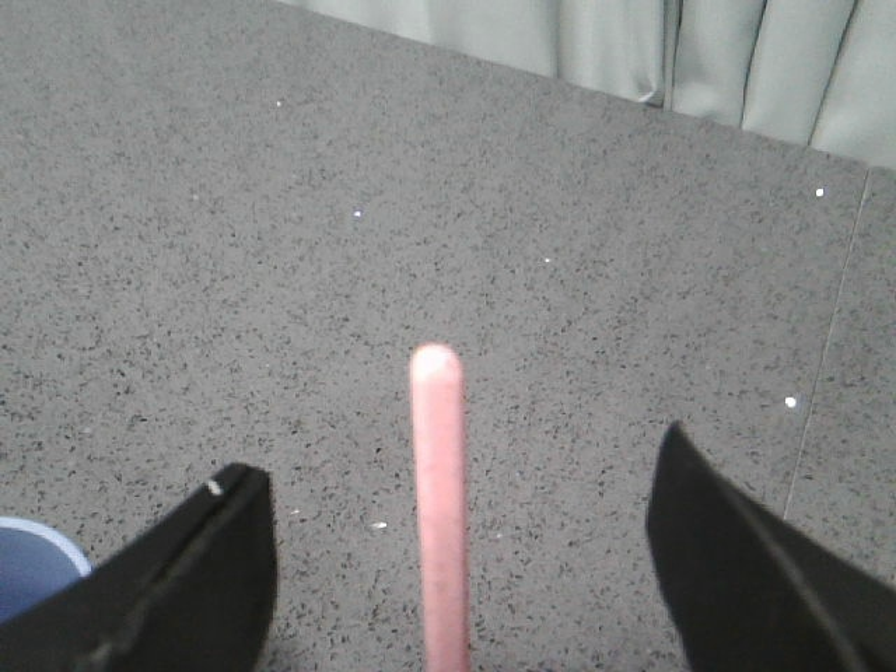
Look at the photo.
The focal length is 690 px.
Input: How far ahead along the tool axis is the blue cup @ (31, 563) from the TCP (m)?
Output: Approximately 0.058m.
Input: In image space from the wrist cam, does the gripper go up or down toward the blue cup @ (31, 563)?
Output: It has to go down to point at the blue cup @ (31, 563).
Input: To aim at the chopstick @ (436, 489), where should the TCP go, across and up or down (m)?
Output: That's 0.004m to the left and 0.010m up.
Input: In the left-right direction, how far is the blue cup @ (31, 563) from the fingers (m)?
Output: 0.118m to the left, roughly.
